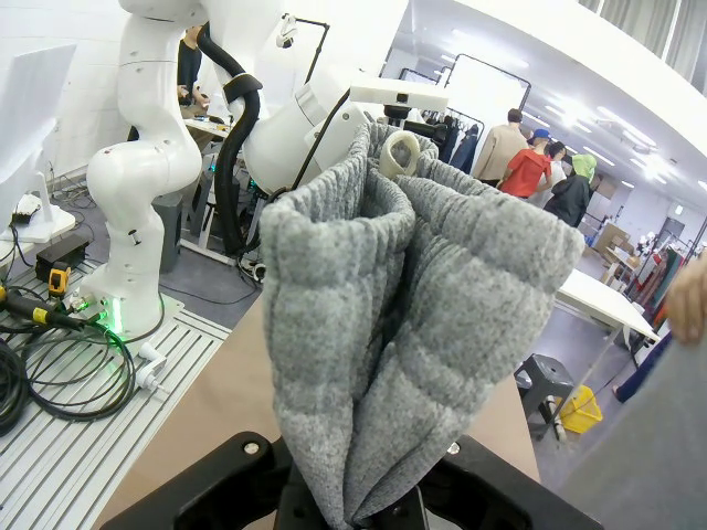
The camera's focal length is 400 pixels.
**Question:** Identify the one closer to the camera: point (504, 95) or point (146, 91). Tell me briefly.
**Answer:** Point (146, 91), by the look of it.

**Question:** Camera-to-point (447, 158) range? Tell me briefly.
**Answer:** Point (447, 158) sits about 3.97 m away.

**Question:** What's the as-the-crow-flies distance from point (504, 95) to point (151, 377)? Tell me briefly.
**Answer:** Around 4.47 m, point to point.

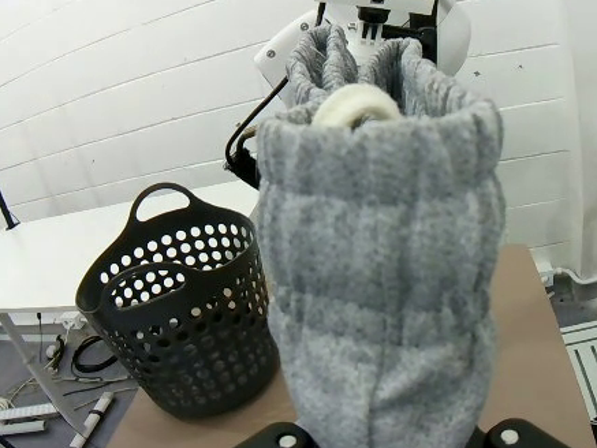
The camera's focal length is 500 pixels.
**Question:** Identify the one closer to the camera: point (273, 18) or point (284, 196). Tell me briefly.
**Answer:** Point (284, 196), by the look of it.

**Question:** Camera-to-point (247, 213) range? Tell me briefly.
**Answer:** Point (247, 213) sits about 1.15 m away.

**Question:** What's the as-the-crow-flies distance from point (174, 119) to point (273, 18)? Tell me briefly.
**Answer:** Around 0.54 m, point to point.

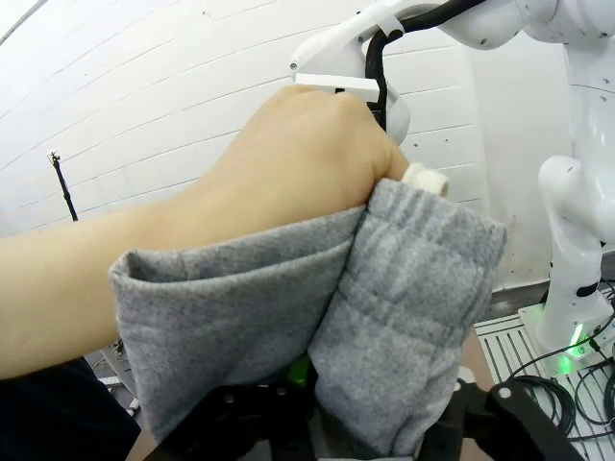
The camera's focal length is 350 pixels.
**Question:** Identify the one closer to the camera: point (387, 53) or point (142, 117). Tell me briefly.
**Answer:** Point (387, 53), by the look of it.

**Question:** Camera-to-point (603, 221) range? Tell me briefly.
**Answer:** Point (603, 221) sits about 0.40 m away.

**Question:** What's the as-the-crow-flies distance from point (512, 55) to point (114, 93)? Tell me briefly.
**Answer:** Around 2.14 m, point to point.

